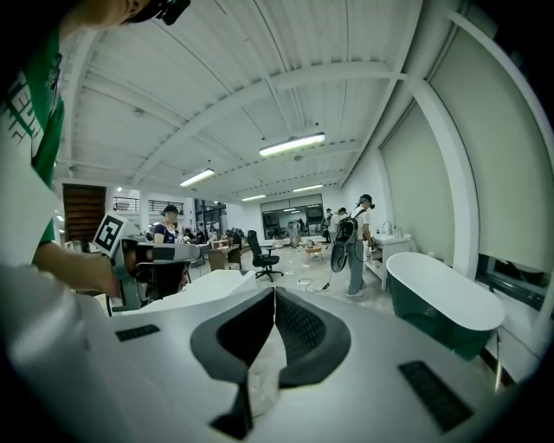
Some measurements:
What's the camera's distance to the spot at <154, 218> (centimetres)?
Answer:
401.0 cm.
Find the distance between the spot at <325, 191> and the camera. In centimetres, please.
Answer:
486.3 cm.
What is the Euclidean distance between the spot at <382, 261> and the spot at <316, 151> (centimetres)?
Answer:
256.4 cm.
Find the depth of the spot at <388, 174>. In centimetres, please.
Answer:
202.6 cm.
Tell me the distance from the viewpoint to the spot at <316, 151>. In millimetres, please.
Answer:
2699 mm.
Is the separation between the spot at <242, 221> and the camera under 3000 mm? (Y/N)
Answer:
N.
